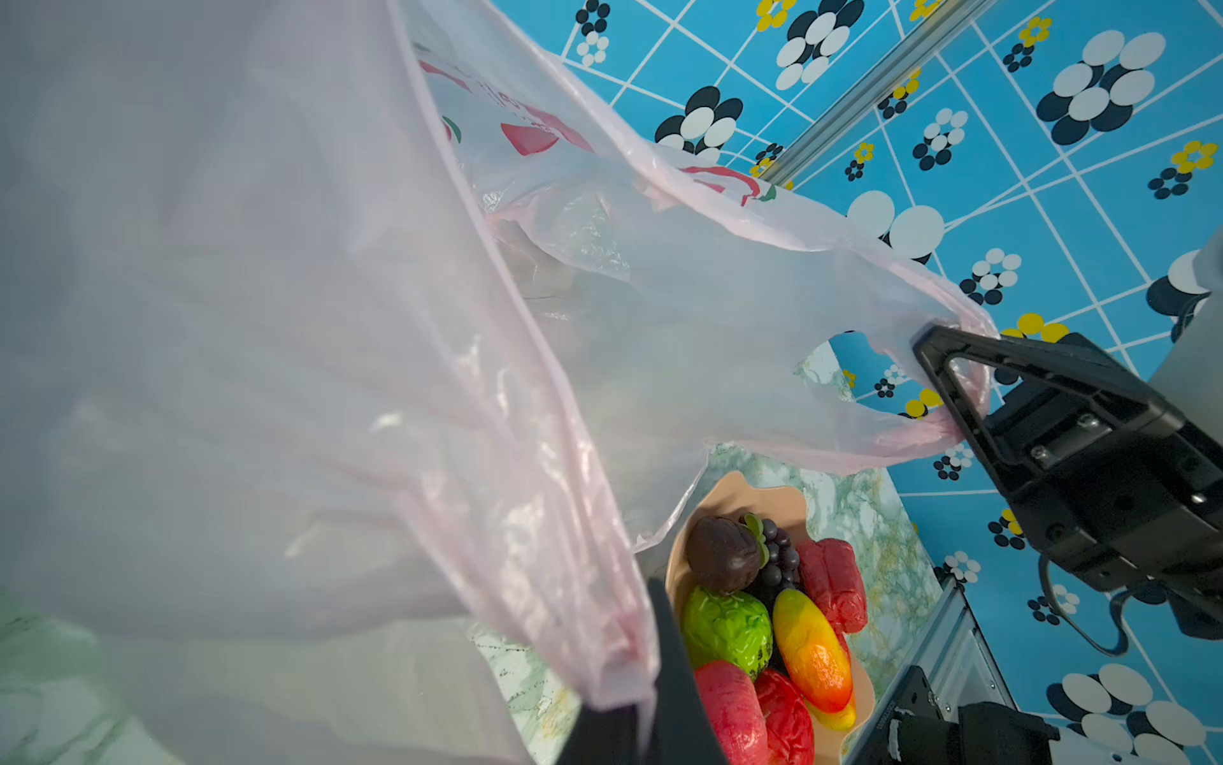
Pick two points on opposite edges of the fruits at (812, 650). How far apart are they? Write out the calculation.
Actual size ≈ 4.5 cm
Edges: (786, 665), (837, 637)
Size in pixels = √((837 - 786)² + (665 - 637)²) = 58 px
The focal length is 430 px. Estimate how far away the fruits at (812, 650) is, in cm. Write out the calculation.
Depth = focal length · actual size / size in pixels = 430 · 4.5 / 58 = 33.4 cm
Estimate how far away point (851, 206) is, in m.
0.757
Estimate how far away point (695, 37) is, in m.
0.522
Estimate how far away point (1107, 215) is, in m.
0.536
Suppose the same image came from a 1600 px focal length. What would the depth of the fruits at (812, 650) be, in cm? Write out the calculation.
Depth = focal length · actual size / size in pixels = 1600 · 4.5 / 58 = 124.1 cm
